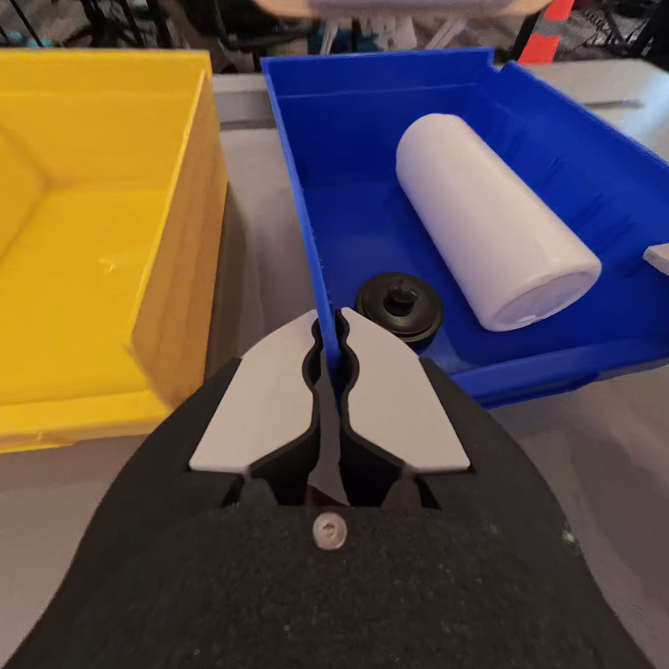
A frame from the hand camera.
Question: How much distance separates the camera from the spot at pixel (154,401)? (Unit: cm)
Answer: ~14.1 cm

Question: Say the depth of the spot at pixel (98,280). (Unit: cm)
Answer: ~24.1 cm

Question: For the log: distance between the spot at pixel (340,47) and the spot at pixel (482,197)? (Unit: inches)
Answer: ~82.2 in

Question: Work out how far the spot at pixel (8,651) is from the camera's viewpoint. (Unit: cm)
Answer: ~13.3 cm

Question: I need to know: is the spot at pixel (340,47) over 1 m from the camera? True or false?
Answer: True

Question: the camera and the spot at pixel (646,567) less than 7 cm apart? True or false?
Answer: False

